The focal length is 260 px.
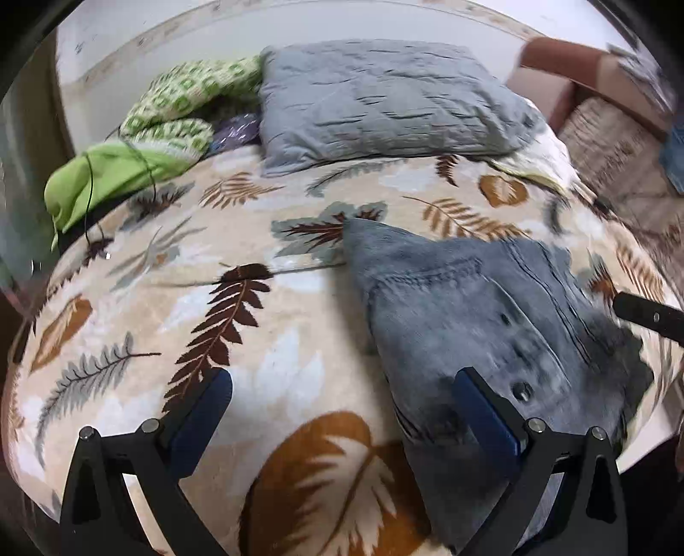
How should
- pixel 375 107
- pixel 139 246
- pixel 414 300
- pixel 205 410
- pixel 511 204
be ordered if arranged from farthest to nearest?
pixel 375 107
pixel 511 204
pixel 139 246
pixel 414 300
pixel 205 410

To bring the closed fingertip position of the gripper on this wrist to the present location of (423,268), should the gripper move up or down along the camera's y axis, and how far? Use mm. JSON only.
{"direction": "up", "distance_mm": 52}

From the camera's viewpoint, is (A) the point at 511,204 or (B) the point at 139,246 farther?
(A) the point at 511,204

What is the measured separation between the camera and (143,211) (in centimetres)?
38.8

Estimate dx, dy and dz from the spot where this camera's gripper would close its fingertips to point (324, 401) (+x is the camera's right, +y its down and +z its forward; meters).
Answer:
(-0.010, 0.036, 0.033)

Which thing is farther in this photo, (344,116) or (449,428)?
(344,116)

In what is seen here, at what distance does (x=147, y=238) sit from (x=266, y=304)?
28.7 cm

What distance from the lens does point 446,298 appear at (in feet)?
0.502

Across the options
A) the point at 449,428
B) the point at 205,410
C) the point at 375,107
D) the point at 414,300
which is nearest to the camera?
the point at 205,410

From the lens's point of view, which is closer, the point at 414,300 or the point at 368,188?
the point at 414,300

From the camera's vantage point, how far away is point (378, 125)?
1.334ft

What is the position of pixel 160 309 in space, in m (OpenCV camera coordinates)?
(-0.179, 0.014, 0.216)

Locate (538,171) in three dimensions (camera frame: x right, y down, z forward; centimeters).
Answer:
(41.5, -25.9, 39.0)

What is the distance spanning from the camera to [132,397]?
0.153 meters

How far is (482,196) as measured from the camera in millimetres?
367

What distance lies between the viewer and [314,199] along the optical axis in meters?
0.360

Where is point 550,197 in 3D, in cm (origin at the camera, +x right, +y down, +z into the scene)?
(41.2, -19.1, 36.6)

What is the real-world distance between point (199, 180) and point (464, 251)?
0.512 metres

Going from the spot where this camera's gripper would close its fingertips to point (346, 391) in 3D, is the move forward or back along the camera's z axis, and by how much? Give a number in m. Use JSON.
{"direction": "forward", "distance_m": 0.038}

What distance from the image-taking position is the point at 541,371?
112 mm

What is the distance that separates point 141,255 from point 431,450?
40.8 cm

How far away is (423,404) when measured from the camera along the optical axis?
0.394 ft

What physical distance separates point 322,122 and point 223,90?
0.982 ft

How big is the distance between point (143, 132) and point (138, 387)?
538 mm

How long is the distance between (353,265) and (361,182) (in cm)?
26.4

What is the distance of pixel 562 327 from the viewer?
12.8 cm

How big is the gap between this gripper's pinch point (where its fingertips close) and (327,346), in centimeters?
6.4
